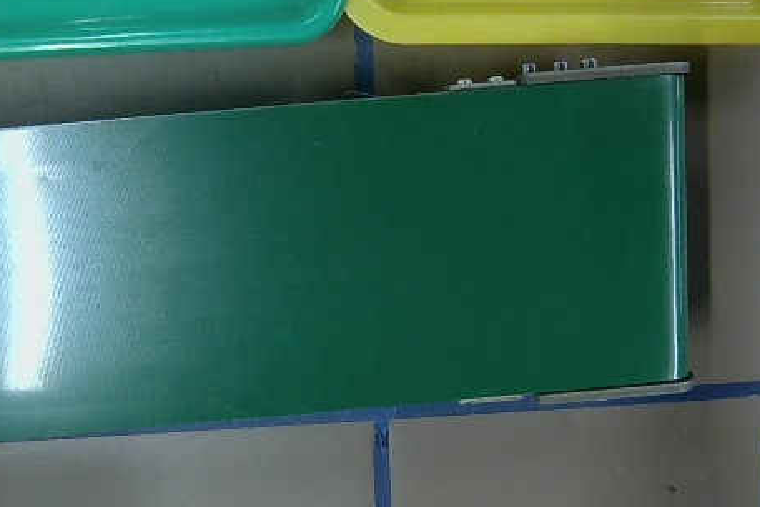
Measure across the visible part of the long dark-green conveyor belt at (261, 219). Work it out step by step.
Physical span ≈ 14.9 cm
Edge pixels: (252, 110), (279, 415)
Apparent span = √((279 − 252)² + (415 − 110)²) = 306 px
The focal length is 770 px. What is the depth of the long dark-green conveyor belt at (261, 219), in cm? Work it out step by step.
Depth = focal length × physical span / apparent span = 770 × 14.9 / 306 = 37.5 cm
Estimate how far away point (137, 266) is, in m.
0.369
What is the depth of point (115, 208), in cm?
36.4
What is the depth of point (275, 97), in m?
0.423
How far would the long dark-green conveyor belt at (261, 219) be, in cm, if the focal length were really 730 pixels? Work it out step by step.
Depth = focal length × physical span / apparent span = 730 × 14.9 / 306 = 35.5 cm
